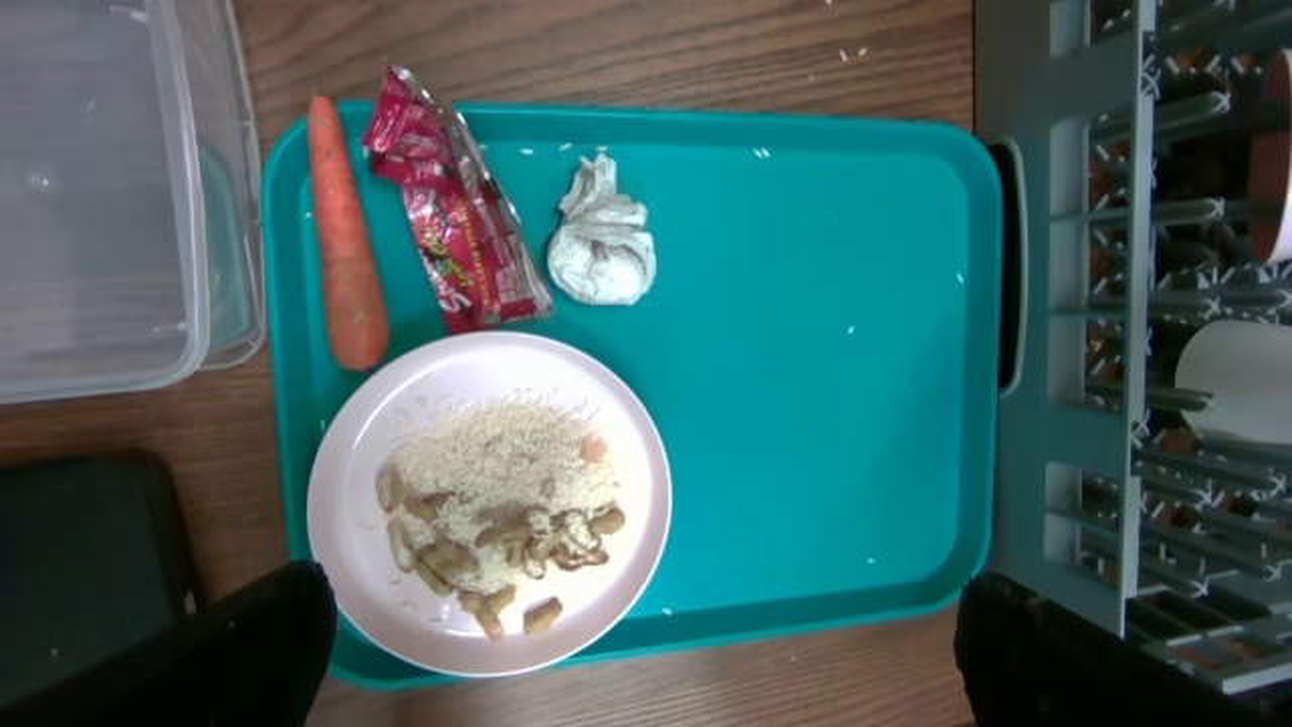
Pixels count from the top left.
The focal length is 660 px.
Input: In this picture, how far from the camera is the red wrapper? No need to be exact.
Output: about 30 centimeters
Input: How wide do my fingers need to spread to hold the carrot? No need to be exact.
Output: about 2 centimeters
Input: how long is the thing, the red wrapper
No need to be exact.
Output: about 12 centimeters
Input: Report the longest visible dimension of the carrot. No need to be exact.
Output: about 12 centimeters
Input: Depth of the carrot from the viewer? No need to be exact.
Output: about 31 centimeters
